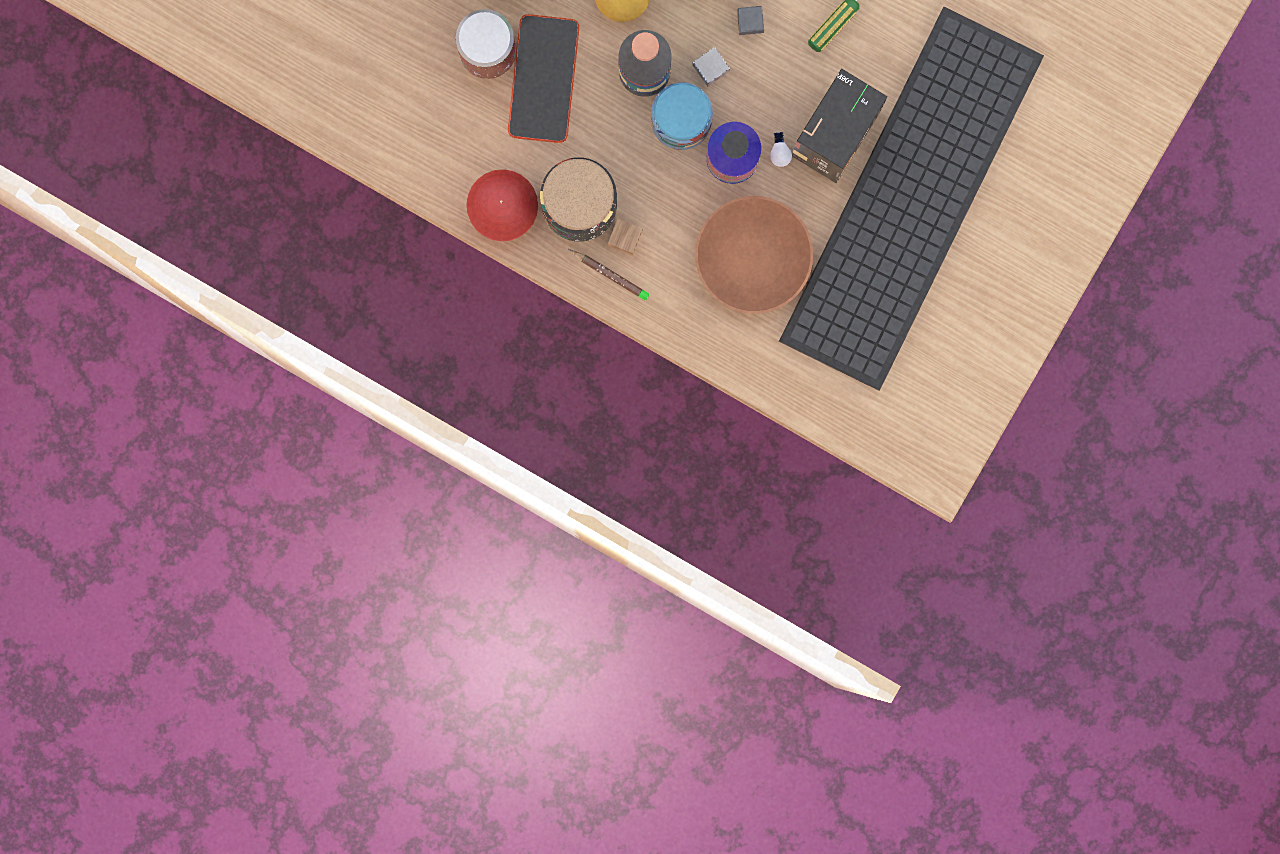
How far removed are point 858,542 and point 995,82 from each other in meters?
0.903

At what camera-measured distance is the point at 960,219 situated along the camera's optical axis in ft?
17.479

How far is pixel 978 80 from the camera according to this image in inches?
209.91

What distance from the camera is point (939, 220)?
17.468ft

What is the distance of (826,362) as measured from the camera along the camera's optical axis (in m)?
5.320

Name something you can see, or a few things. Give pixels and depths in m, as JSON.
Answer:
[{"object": "block", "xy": [750, 20], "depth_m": 5.322}, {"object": "box", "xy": [839, 125], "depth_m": 5.178}]

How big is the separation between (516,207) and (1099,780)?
1.278m

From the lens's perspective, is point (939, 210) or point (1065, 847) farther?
point (1065, 847)

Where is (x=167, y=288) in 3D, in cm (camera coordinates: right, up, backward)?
(-51.6, 15.1, -502.3)

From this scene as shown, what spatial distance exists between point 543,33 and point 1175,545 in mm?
1234

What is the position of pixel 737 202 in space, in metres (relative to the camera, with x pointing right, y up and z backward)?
(0.112, 0.259, -5.306)

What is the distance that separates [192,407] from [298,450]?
0.150m

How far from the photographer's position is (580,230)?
17.142ft

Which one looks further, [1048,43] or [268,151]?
[268,151]

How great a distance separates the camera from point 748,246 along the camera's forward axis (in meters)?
5.336

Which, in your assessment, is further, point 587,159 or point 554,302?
point 554,302

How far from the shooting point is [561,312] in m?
6.049

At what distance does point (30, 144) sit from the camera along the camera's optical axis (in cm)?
605.7
